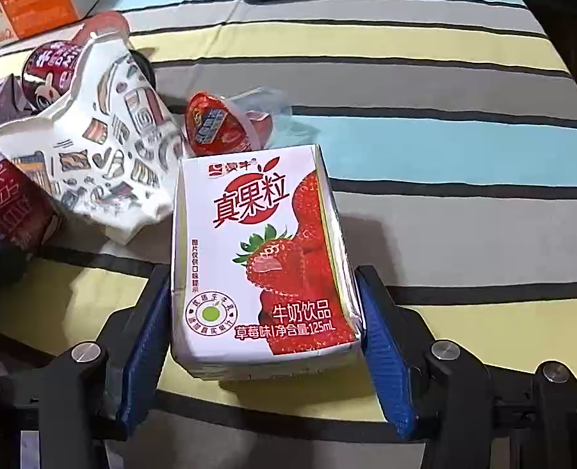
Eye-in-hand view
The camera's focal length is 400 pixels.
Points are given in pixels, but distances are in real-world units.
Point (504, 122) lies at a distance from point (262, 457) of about 19.5 cm.
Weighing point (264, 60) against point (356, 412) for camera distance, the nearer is point (356, 412).
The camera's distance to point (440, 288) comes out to 14.3 cm.
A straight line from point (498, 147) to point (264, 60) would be 15.1 cm long.
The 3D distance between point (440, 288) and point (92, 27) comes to 26.1 cm.
